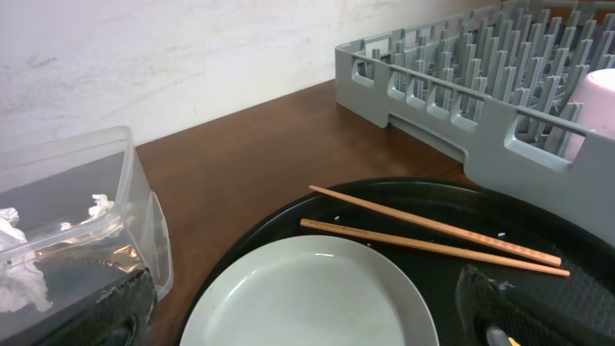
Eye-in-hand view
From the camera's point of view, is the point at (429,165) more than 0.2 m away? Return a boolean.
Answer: true
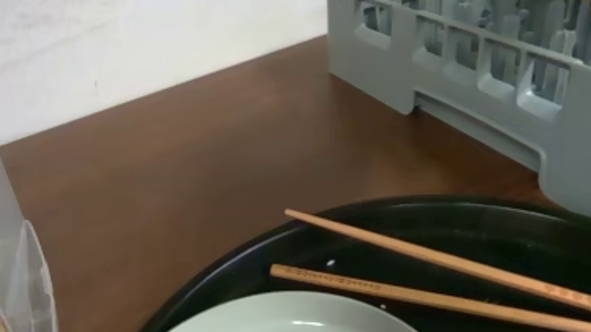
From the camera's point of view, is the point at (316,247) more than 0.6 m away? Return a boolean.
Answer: false
